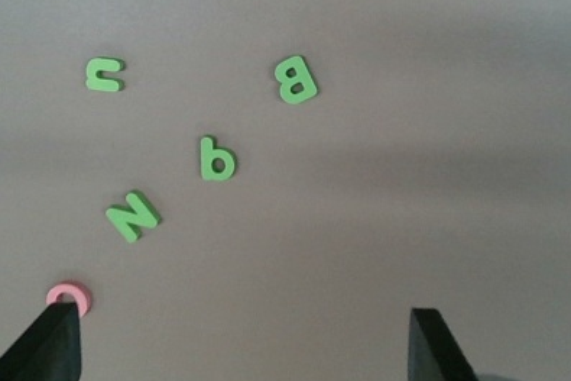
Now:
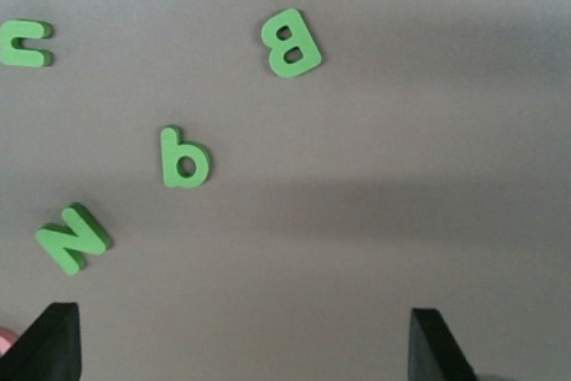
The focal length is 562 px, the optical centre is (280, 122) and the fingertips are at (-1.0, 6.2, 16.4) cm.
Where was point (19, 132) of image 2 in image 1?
[97, 137]
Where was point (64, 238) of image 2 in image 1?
[127, 215]
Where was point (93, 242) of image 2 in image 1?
[148, 218]
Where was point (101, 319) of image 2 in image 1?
[151, 276]
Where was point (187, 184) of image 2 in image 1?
[218, 178]
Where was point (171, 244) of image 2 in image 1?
[205, 220]
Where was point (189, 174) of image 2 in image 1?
[220, 170]
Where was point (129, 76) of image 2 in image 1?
[179, 99]
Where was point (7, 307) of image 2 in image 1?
[80, 266]
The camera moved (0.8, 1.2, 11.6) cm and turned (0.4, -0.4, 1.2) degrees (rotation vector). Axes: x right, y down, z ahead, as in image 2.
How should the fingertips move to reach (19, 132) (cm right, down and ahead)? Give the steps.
Match in image 1: (97, 137)
Lens distortion: small
Corrected for the turn = (97, 137) rotated by (-0.4, 0.4, -1.2) degrees = (102, 145)
Shift in x = 102 − 19 = 83 px
Pixels from centre = 102 − 280 = -178 px
Depth = (focal length × move right − pixels from centre × move ahead) / shift = (562 × 0.8 − (-178) × 11.6) / 83 = (449.6 − (-2064.8)) / 83 = 2514.4 / 83 = 30.3 cm
Right of the camera = (x − centre x) × depth / focal length = (19 − 280) × 30.3 / 562 = -14.1 cm
Down from the camera = (y − centre y) × depth / focal length = (132 − 122) × 30.3 / 562 = 0.5 cm
From the fingertips = (right, down, depth) − fingertips = (-14.1, 0.5, 30.3) − (-1.0, 6.2, 16.4) = (-13.1, -5.7, 13.9) cm
Would the fingertips close on that exact spot? no
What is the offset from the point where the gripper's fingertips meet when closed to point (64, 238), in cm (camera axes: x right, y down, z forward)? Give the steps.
Match in image 1: (127, 215)
Lens distortion: small
Corrected for the turn = (127, 215) rotated by (-0.4, 0.4, -1.2) degrees = (133, 222)
Shift in x = 133 − 64 = 69 px
Pixels from centre = 133 − 280 = -147 px
Depth = (focal length × move right − pixels from centre × move ahead) / shift = (562 × 0.8 − (-147) × 11.6) / 69 = (449.6 − (-1705.2)) / 69 = 2154.8 / 69 = 31.2 cm
Right of the camera = (x − centre x) × depth / focal length = (64 − 280) × 31.2 / 562 = -12.0 cm
Down from the camera = (y − centre y) × depth / focal length = (238 − 122) × 31.2 / 562 = 6.4 cm
From the fingertips = (right, down, depth) − fingertips = (-12.0, 6.4, 31.2) − (-1.0, 6.2, 16.4) = (-11.0, 0.2, 14.8) cm
Would the fingertips close on that exact spot? no
